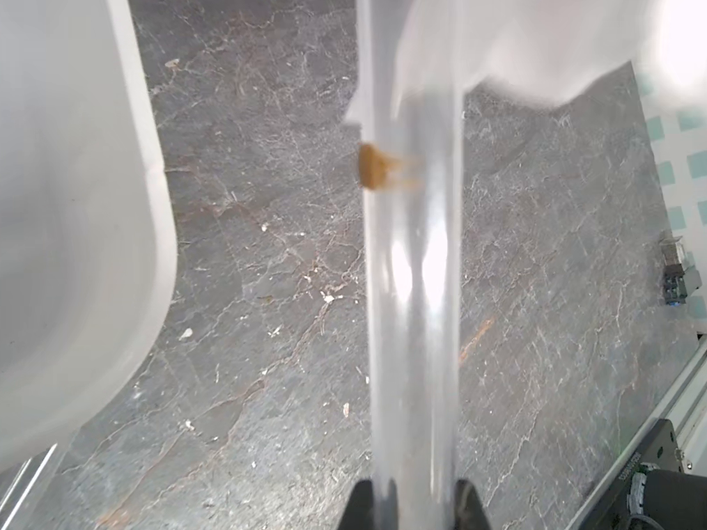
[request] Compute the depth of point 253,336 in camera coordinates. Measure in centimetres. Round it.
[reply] 22cm
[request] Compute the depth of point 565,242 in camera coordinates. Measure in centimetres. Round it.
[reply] 40cm
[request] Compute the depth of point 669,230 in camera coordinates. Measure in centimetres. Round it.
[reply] 56cm
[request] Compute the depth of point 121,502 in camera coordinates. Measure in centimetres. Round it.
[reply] 19cm
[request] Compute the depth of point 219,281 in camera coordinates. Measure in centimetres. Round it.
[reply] 22cm
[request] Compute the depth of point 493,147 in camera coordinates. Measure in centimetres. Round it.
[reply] 36cm
